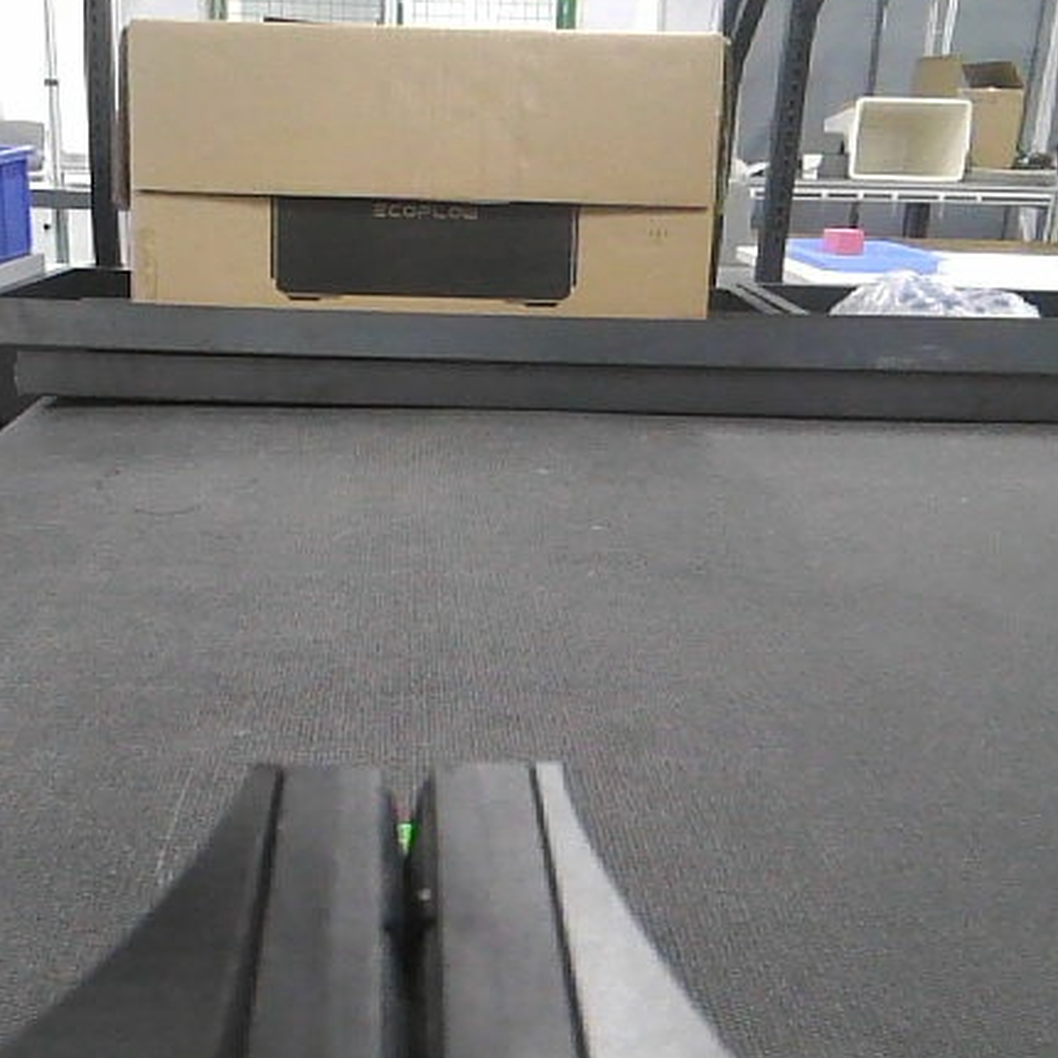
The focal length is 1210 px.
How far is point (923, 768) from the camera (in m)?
0.46
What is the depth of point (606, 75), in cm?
93.4
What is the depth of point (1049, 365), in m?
0.96
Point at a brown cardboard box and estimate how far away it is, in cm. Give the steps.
Pixel: (463, 136)
Edges: (132, 161), (715, 177)
Size in the image = sqrt((715 - 132)^2 + (177 - 161)^2) = 583 px
True size ≈ 46.1 cm
Depth = focal length * true size / size in the image = 1210 * 46.1 / 583 = 95.7 cm
